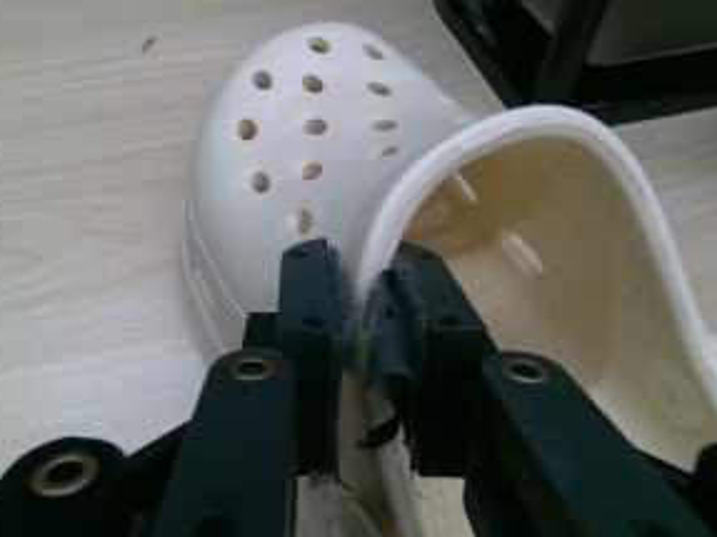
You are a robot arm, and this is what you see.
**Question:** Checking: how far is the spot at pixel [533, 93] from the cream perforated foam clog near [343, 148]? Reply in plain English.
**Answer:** Roughly 12.8 cm in a straight line.

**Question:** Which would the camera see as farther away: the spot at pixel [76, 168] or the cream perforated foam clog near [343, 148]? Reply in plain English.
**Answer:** The spot at pixel [76, 168].

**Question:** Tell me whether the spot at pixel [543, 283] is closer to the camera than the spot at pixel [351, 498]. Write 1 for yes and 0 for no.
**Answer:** 0

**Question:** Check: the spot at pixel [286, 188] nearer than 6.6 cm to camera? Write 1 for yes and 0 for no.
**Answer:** 0

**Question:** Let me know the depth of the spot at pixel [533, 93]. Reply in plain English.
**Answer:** Around 25.1 cm.

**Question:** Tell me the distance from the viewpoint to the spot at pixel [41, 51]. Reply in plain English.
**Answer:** About 28.7 cm from the camera.

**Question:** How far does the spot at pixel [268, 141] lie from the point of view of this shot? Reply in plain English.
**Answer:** Estimated at 17.0 cm.

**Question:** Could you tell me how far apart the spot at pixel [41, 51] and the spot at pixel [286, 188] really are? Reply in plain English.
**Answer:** Roughly 22.2 cm in a straight line.

